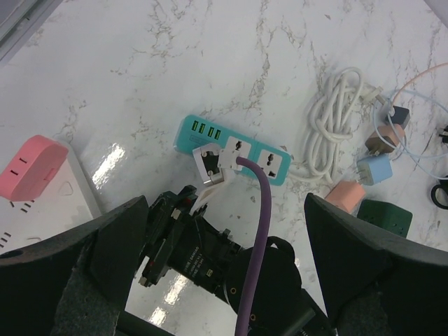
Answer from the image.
To bring the plug to the middle of the view, should the viewport pan left or right?
Answer:
Left
If a scanner bar swept this photo starting at its right side, which would it pass over later, the plug or the white adapter?
Answer:
The plug
